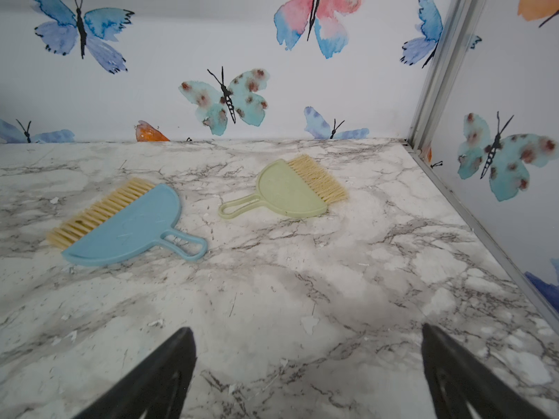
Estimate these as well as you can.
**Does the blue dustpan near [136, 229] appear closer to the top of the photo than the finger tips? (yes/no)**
Yes.

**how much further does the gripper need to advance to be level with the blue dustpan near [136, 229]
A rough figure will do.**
0.16 meters.

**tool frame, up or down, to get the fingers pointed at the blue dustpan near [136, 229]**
Down.

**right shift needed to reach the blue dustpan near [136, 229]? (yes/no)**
No.

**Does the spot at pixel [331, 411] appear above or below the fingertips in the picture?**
Below.

